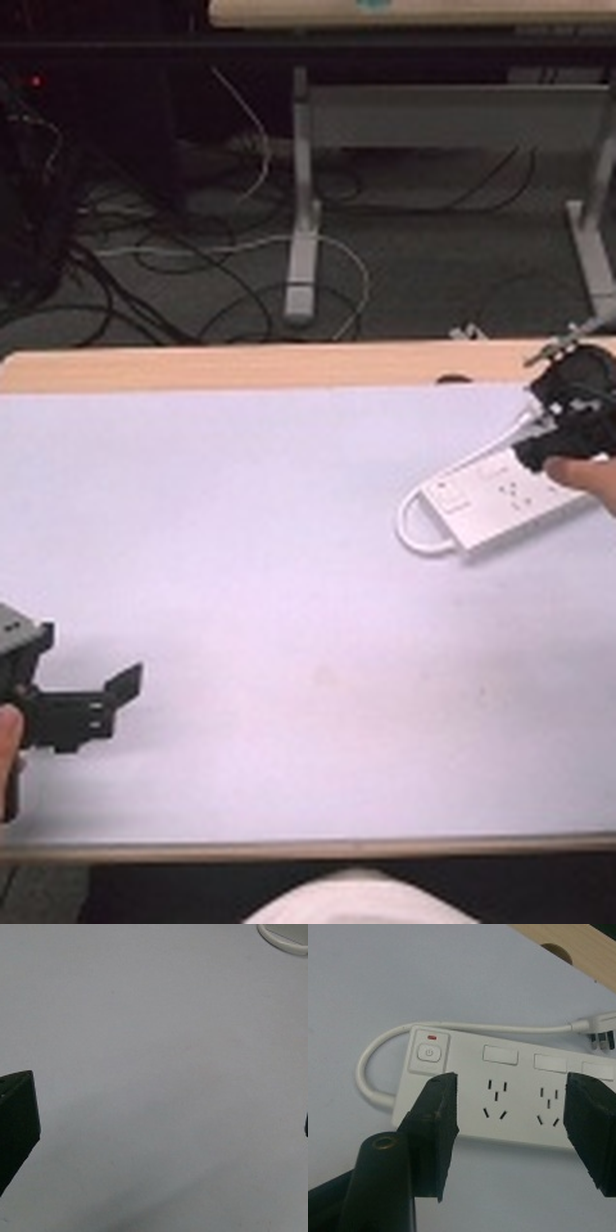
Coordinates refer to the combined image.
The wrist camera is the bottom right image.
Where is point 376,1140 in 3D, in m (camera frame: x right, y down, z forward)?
(-0.021, 0.016, 0.072)

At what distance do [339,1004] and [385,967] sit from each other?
0.057 metres

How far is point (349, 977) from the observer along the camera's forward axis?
26.8cm

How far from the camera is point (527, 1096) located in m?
0.223

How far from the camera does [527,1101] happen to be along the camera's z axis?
0.222 meters

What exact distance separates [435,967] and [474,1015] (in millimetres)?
64

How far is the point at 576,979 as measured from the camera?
28.8cm

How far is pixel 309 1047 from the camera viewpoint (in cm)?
24.6

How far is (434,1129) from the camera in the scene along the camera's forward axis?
0.240ft

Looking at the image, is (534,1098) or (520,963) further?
(520,963)

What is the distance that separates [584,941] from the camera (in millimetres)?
332

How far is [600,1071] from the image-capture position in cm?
23.4

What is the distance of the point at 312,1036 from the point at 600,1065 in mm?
250

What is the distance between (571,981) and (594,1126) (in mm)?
252

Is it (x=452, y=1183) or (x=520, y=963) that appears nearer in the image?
(x=452, y=1183)

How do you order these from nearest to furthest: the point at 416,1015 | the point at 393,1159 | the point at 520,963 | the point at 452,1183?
the point at 393,1159
the point at 452,1183
the point at 416,1015
the point at 520,963

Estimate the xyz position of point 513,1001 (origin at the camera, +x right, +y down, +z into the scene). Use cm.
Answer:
(5.2, -7.6, 27.5)
